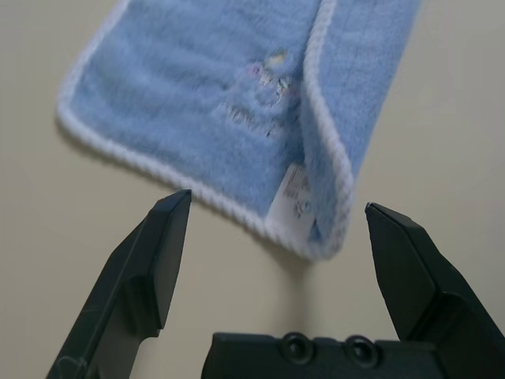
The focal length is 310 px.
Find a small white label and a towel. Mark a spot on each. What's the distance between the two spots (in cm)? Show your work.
Small white label: pixel (292, 211), depth ≈ 16.1 cm
Towel: pixel (245, 102), depth ≈ 17.8 cm
Gap in the image plane ≈ 6.6 cm
Depth gap = 17.8 - 16.1 = 1.7 cm
Straight-line distance = √(gap in the image plane² + depth gap²) = √(6.6² + 1.7²) = 6.8 cm
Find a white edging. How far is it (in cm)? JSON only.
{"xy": [163, 171], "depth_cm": 16.9}
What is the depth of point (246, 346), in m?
0.061
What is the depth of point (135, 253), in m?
0.083
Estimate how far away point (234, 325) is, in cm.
15.7
